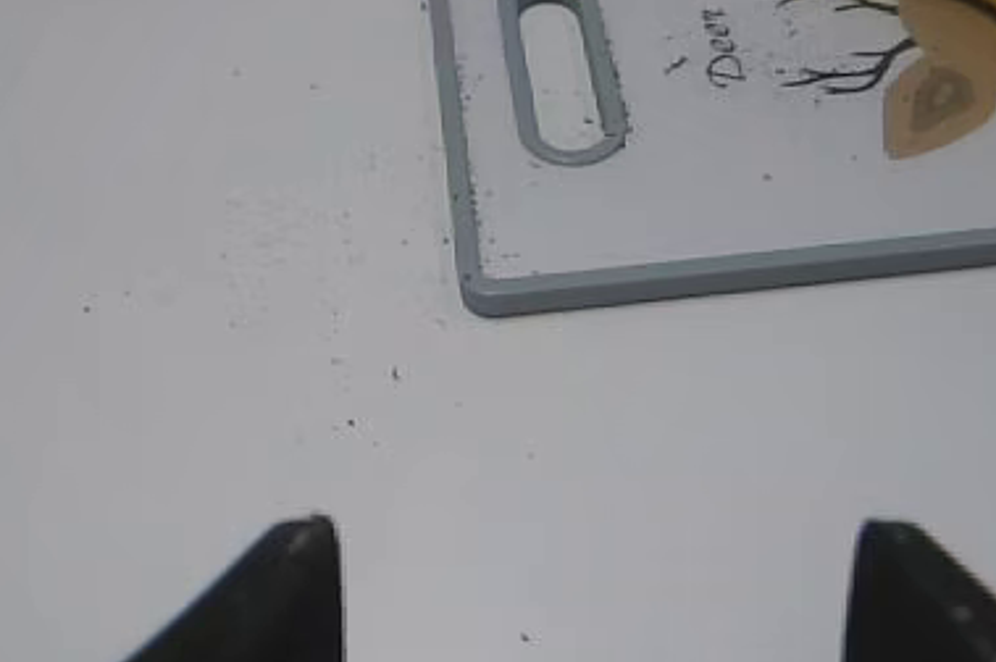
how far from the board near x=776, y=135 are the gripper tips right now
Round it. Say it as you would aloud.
Fourteen inches
